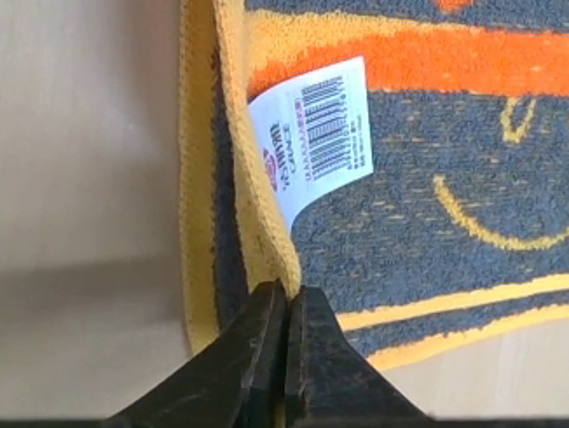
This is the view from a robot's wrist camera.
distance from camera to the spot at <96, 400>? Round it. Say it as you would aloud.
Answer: Seven inches
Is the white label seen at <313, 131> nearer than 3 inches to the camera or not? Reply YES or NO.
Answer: NO
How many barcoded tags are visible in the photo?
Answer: There is one barcoded tag.
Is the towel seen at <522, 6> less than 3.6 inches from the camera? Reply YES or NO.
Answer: NO
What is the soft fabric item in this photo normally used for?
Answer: Drying or wiping things.
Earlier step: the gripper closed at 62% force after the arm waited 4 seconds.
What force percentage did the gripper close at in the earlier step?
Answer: The gripper closed at 62% force.
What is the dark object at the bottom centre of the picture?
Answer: It is the black gripper of the robot or hand-held tool.
